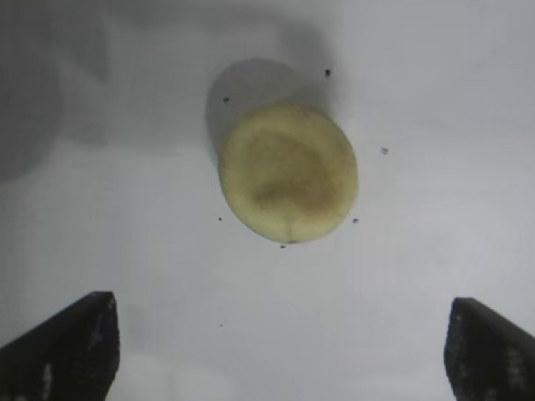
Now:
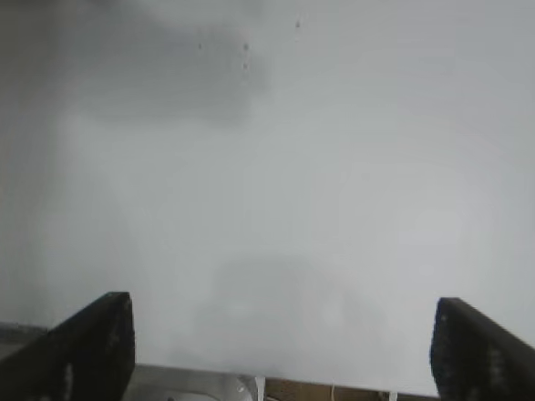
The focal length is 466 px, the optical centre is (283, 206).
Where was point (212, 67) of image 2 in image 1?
[231, 292]
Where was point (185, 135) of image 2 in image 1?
[193, 374]
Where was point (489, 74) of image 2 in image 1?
out of view
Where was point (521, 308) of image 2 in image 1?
out of view
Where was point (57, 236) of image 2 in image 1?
out of view
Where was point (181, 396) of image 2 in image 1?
out of view
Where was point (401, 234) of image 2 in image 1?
out of view
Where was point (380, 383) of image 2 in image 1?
out of view
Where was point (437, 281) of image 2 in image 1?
out of view
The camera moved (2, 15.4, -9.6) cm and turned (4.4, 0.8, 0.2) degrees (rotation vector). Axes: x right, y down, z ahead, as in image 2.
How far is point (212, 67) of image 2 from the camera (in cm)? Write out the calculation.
Same point in image 1: (231, 292)
Lens distortion: small
With the camera's turn undone = (231, 292) rotated by (-4.4, -0.8, -0.2) degrees = (224, 330)
Shift in y = 330 - 67 = 263 px
Pixels from centre = 330 - 206 = 124 px
Depth = (focal length * move down - pixels from centre * move ahead) / shift = (466 * 15.4 - 124 * (-9.6)) / 263 = (7176.4 - (-1190.4)) / 263 = 8366.8 / 263 = 31.8 cm
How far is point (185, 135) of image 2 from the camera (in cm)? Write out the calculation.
Same point in image 1: (193, 374)
Lens distortion: small
With the camera's turn undone = (193, 374) rotated by (-4.4, -0.8, -0.2) degrees = (184, 417)
Shift in y = 417 - 135 = 282 px
Pixels from centre = 417 - 206 = 211 px
Depth = (focal length * move down - pixels from centre * move ahead) / shift = (466 * 15.4 - 211 * (-9.6)) / 282 = (7176.4 - (-2025.6)) / 282 = 9202 / 282 = 32.6 cm
